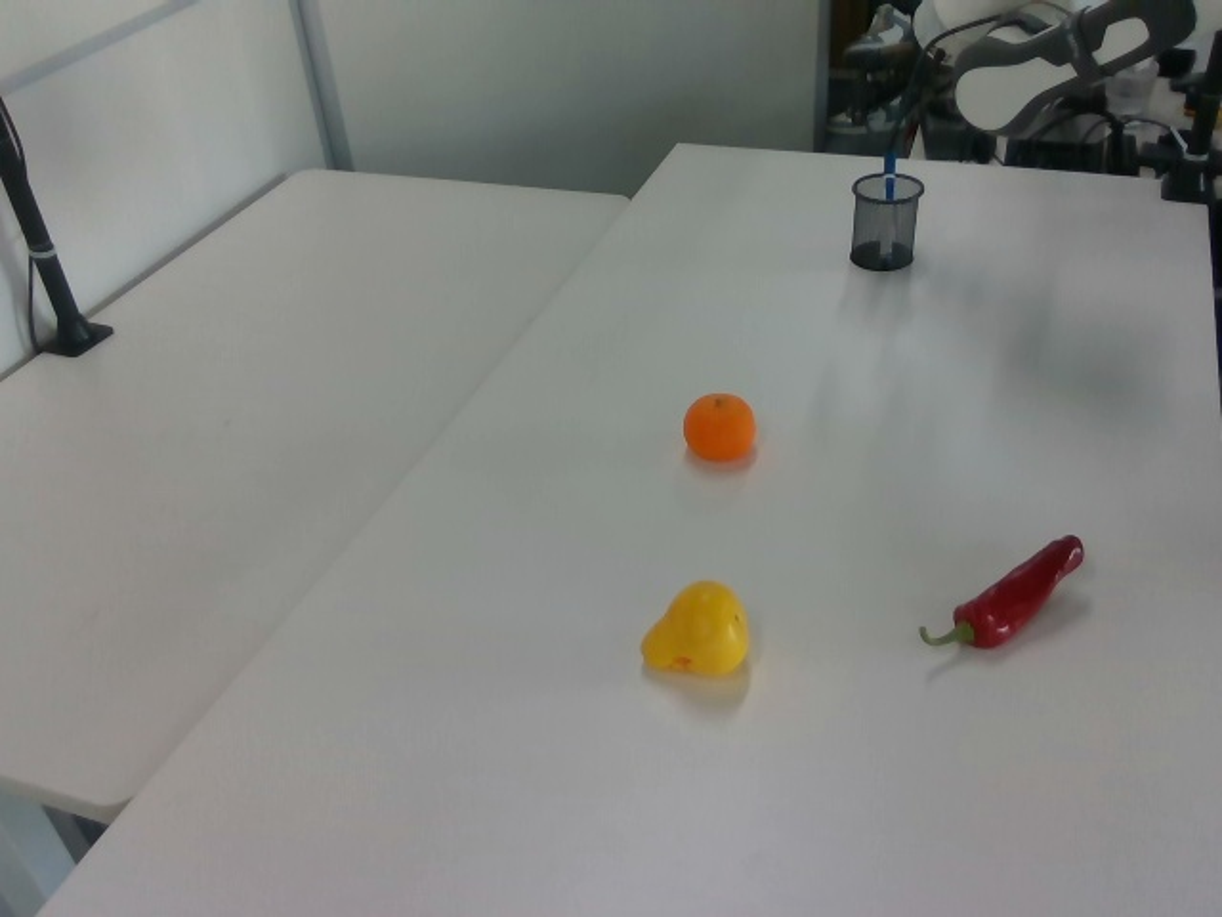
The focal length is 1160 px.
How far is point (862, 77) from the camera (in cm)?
135.5
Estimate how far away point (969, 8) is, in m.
1.196
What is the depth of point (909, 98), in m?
1.450
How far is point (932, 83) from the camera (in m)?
1.324
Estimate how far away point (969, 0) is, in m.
1.189
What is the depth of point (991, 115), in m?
1.154
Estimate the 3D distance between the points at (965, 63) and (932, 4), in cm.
12.4
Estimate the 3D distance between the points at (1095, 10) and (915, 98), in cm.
40.3
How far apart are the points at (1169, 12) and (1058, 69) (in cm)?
11.1
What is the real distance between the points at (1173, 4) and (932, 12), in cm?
30.3
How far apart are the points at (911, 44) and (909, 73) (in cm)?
3.3
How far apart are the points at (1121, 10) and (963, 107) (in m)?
0.187
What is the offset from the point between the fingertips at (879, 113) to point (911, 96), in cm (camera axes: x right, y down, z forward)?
3.6, -1.6, -1.8
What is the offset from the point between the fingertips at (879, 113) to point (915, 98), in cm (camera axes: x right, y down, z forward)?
3.9, -1.2, -2.4
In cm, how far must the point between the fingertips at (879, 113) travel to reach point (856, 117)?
5.0
